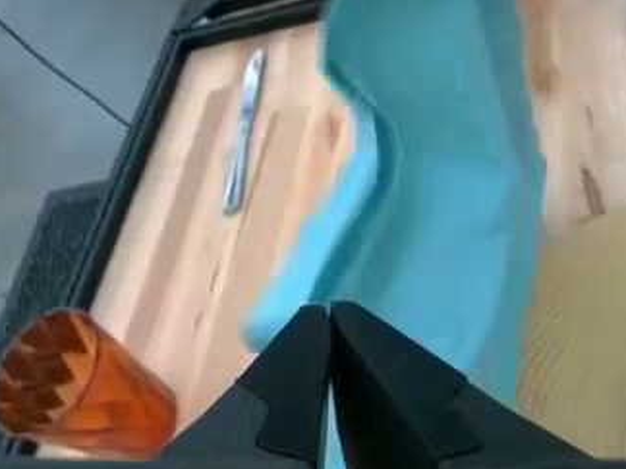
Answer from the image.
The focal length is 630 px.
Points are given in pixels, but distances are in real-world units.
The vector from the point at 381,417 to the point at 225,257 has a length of 478 mm.
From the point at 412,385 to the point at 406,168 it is 196 mm.
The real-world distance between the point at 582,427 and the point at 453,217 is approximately 180 mm.
